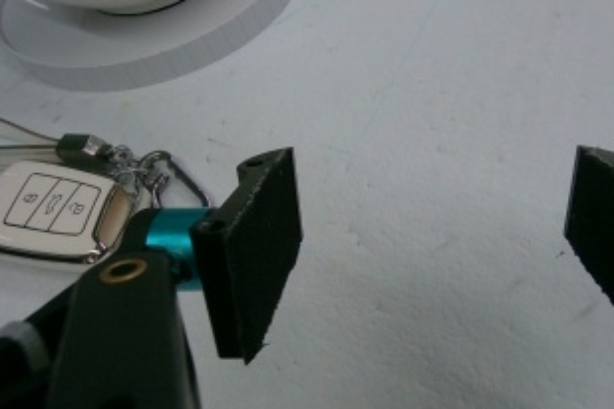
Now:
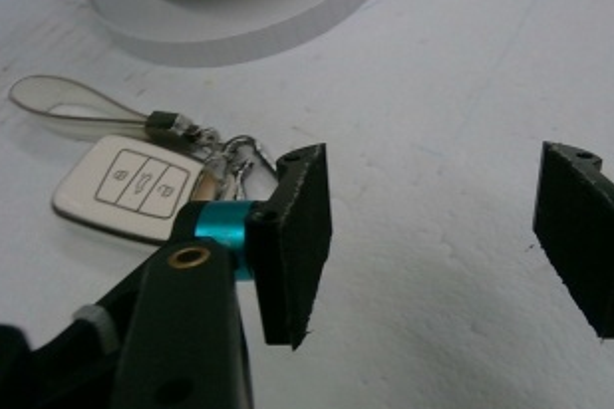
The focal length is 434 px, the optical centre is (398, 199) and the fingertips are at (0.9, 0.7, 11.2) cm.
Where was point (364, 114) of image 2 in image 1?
[277, 121]
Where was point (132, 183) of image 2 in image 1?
[42, 205]
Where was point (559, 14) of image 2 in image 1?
[457, 15]
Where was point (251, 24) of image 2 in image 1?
[164, 45]
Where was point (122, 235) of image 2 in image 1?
[32, 255]
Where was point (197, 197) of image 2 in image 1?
[109, 212]
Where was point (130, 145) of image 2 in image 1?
[40, 169]
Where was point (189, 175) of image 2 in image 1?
[100, 192]
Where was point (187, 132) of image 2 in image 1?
[99, 152]
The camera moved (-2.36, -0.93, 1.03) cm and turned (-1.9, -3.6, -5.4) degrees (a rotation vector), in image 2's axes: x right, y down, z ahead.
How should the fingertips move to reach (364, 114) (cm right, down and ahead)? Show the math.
Same point in image 1: (277, 121)
Lens distortion: small
With the camera's turn undone = (277, 121) rotated by (1.9, 3.6, 5.4) degrees = (314, 98)
Parallax in x = 314 - 364 = -50 px
Pixels from centre = 314 - 398 = -84 px
Depth = (focal length × move right - pixels from centre × move ahead) / parallax = (434 × (-2.36) - (-84) × 1.03) / (-50) = (-1024.24 - (-86.52)) / (-50) = -937.72 / (-50) = 18.8 cm
Right of the camera = (x - centre x) × depth / focal length = (364 - 398) × 18.8 / 434 = -1.5 cm
Down from the camera = (y - centre y) × depth / focal length = (114 - 199) × 18.8 / 434 = -3.7 cm
From the fingertips = (right, down, depth) - fingertips = (-1.5, -3.7, 18.8) - (0.9, 0.7, 11.2) = (-2.4, -4.4, 7.6) cm
Is that point where the fingertips would close? no
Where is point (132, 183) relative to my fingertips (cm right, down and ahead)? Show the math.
Same point in image 1: (42, 205)
Lens distortion: small
With the camera's turn undone = (42, 205) rotated by (1.9, 3.6, 5.4) degrees = (87, 160)
Parallax in x = 87 - 132 = -45 px
Pixels from centre = 87 - 398 = -311 px
Depth = (focal length × move right - pixels from centre × move ahead) / parallax = (434 × (-2.36) - (-311) × 1.03) / (-45) = (-1024.24 - (-320.33)) / (-45) = -703.91 / (-45) = 15.6 cm
Right of the camera = (x - centre x) × depth / focal length = (132 - 398) × 15.6 / 434 = -9.6 cm
Down from the camera = (y - centre y) × depth / focal length = (183 - 199) × 15.6 / 434 = -0.6 cm
From the fingertips = (right, down, depth) - fingertips = (-9.6, -0.6, 15.6) - (0.9, 0.7, 11.2) = (-10.5, -1.3, 4.4) cm
Is that point where the fingertips would close? no
